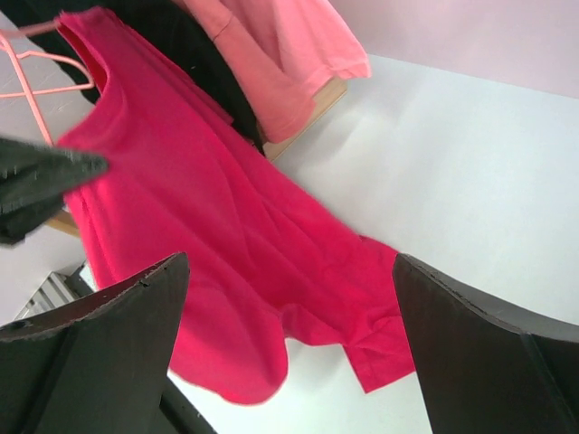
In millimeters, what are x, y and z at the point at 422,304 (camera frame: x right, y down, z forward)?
(42, 28, 115)

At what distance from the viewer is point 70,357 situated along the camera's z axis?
0.071 meters

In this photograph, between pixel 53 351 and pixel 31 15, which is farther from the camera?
pixel 31 15

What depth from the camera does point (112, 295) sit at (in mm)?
97

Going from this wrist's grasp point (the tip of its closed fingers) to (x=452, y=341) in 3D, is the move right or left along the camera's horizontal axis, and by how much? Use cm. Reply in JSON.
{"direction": "right", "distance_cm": 4.4}

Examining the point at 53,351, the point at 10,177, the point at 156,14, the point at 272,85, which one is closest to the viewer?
the point at 53,351

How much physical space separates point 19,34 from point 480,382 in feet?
2.341

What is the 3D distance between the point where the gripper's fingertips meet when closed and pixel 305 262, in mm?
363

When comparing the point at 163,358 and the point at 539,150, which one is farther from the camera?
the point at 539,150

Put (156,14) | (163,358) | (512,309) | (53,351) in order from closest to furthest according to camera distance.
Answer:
(53,351), (512,309), (163,358), (156,14)

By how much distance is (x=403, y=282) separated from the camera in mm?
136

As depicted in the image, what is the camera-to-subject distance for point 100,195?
9.97 inches

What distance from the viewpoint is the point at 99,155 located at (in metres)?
0.250

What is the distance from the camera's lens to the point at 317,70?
0.527 m

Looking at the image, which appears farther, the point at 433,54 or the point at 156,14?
the point at 433,54

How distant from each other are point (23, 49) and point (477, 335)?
30.28 inches

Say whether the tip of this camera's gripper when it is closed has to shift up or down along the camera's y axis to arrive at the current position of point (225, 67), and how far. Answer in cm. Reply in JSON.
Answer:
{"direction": "up", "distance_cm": 20.6}

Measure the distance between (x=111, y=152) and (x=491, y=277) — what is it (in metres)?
0.463

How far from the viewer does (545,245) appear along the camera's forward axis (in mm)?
453

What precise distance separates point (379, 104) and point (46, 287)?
79.7cm

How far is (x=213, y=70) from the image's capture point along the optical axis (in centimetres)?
43.6

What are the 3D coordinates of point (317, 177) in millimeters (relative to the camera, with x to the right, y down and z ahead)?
(43, -73, 627)

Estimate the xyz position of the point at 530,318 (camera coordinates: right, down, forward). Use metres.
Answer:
(0.054, 0.023, 0.080)

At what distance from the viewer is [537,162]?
49.9cm

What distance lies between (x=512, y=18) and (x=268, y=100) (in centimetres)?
34.7

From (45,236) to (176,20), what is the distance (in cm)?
58.8

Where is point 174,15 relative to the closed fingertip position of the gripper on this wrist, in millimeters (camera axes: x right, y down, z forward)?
(-129, -239, 233)
